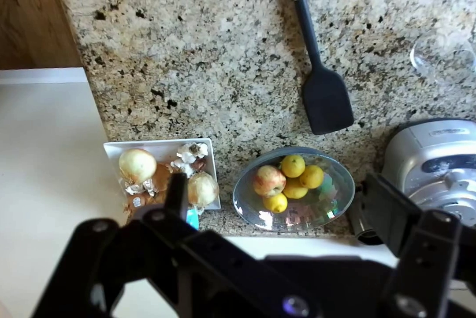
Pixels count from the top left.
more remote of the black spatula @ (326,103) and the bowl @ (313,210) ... the bowl
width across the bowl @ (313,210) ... 28.9 centimeters
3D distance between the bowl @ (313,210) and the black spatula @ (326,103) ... 28.4 centimeters
